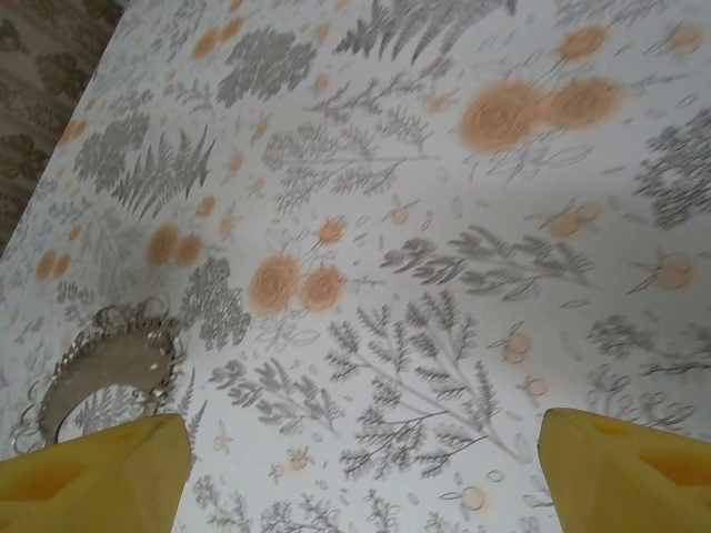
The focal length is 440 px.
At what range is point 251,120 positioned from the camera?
36.9 centimetres

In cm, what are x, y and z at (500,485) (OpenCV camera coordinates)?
(6.0, 9.2, 18.1)

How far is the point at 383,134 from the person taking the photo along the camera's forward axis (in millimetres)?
284

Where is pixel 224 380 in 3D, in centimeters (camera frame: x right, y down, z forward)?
(-8.8, 7.5, 28.4)

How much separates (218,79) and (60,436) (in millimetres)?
353

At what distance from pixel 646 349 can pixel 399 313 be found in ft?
0.37

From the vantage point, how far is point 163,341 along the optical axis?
1.071 feet

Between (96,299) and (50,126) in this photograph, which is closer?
(96,299)

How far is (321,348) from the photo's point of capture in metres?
0.25

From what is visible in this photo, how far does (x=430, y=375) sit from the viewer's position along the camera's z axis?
213 millimetres

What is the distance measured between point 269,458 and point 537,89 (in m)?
0.25

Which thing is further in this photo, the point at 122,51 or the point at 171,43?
the point at 122,51

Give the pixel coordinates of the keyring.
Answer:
[106, 372]

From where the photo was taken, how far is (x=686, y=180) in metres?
0.18

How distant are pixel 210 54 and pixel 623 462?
1.646 ft

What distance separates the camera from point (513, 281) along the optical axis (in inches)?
8.17

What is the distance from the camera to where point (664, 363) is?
16.6 cm

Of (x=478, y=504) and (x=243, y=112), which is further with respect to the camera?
(x=243, y=112)
